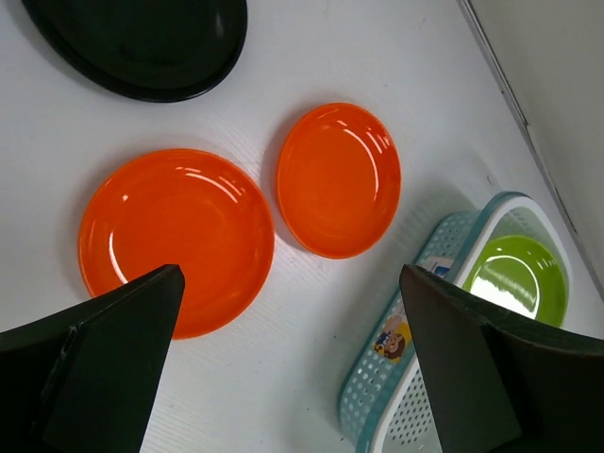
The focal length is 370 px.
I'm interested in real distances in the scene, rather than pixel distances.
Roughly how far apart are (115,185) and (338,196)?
0.664 ft

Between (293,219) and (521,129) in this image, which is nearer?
(293,219)

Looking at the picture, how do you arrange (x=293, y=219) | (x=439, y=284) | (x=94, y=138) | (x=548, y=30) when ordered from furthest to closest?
(x=548, y=30), (x=293, y=219), (x=94, y=138), (x=439, y=284)

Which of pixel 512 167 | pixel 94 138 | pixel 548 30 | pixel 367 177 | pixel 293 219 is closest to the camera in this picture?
pixel 94 138

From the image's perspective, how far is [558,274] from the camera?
0.464 m

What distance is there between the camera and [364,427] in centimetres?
34.2

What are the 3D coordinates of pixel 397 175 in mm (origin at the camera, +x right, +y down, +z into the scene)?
(100, -61, 397)

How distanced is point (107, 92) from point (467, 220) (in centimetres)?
36.7

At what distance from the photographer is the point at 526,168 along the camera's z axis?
1.830 ft

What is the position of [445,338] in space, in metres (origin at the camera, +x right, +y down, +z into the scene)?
(0.041, 0.031, 0.105)

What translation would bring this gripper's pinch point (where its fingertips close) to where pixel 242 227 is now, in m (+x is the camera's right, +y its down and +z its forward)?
(-0.048, -0.020, 0.171)

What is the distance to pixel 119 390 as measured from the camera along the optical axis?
0.101 meters

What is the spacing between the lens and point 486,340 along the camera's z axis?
82 millimetres

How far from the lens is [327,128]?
1.171ft

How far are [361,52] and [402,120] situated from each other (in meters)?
0.087

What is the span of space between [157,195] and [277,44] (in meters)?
0.171

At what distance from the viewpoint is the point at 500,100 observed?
50.6 cm

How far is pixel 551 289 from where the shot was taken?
0.475 m

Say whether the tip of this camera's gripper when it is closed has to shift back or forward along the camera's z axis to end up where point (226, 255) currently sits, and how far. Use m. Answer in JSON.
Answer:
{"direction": "forward", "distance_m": 0.167}

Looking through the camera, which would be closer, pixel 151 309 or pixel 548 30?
pixel 151 309

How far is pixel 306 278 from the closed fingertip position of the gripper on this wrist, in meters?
0.223

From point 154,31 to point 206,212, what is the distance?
0.457 feet

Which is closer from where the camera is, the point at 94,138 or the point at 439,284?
the point at 439,284

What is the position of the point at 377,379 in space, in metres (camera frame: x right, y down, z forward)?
(0.071, 0.146, 0.363)

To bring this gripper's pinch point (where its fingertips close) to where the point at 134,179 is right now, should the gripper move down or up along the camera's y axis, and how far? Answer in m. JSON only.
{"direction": "up", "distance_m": 0.054}

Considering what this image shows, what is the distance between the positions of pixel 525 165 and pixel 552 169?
80mm

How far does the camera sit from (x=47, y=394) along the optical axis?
0.240 ft
